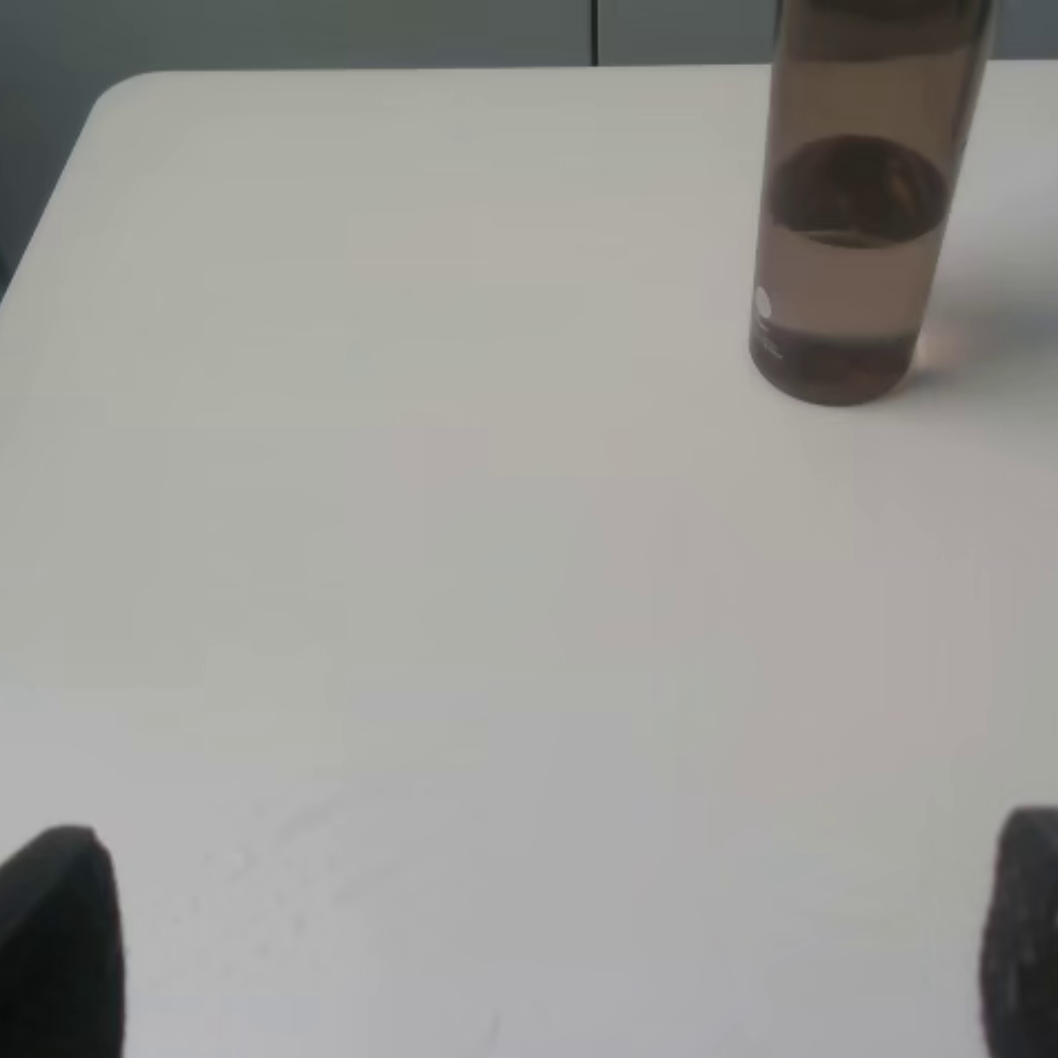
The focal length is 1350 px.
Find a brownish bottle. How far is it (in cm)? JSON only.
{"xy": [876, 78], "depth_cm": 40.0}
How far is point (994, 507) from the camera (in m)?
0.46
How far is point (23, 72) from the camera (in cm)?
83.1
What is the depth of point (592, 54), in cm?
81.5
